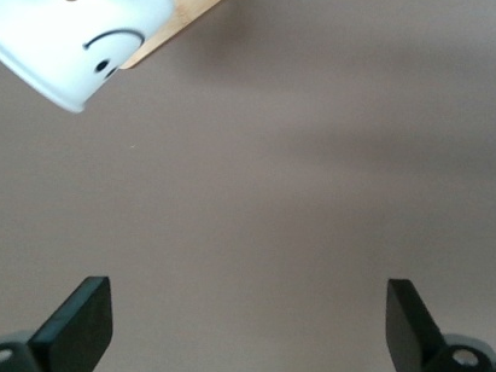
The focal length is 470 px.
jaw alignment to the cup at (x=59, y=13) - Left 95 millimeters, up 111 millimeters.
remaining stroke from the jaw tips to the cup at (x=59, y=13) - 69 millimeters.
